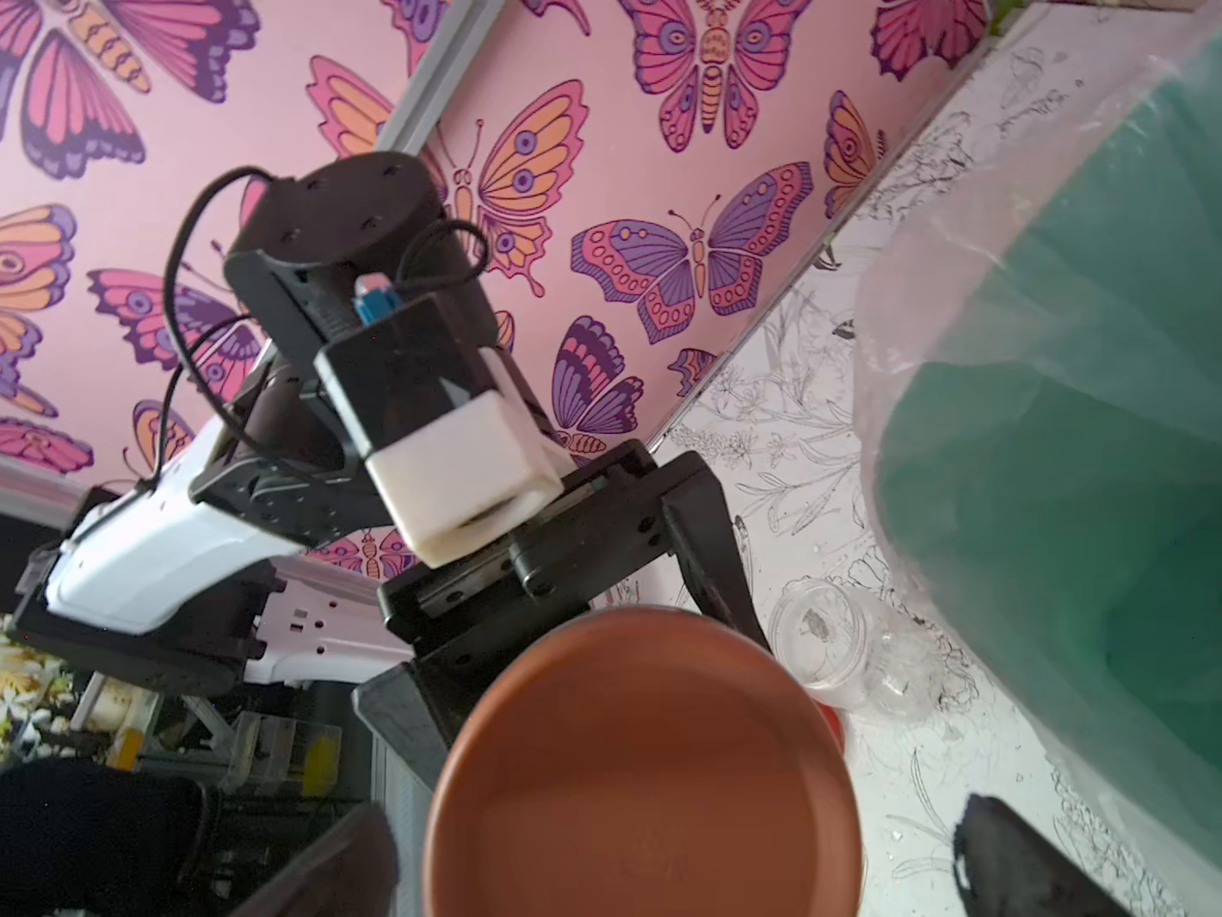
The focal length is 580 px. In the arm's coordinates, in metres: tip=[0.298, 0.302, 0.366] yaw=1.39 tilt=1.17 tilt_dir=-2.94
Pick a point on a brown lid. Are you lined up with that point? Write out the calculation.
Brown lid: pixel (645, 841)
Where the gripper would land, going straight down: (742, 845)
Gap right in the image ≈ -0.012 m
Gap up in the image ≈ 0.001 m
Image right, in the arm's axes = (cos(yaw), sin(yaw)) = (cos(1.39), sin(1.39)) = (0.180, 0.984)
Image up, in the arm's axes = (-sin(yaw), cos(yaw)) = (-0.984, 0.180)
Move = gap right × image right + gap up × image up = -0.012 × (0.180, 0.984) + 0.001 × (-0.984, 0.180) = (-0.003, -0.012) m
New position = tip + move = (0.298, 0.302) + (-0.003, -0.012) = (0.295, 0.290) m
Length of the move = √((-0.003)² + (-0.012)²) = 0.012 m
Lined up (within 0.02 m)? 0.012 < 0.02, so yes
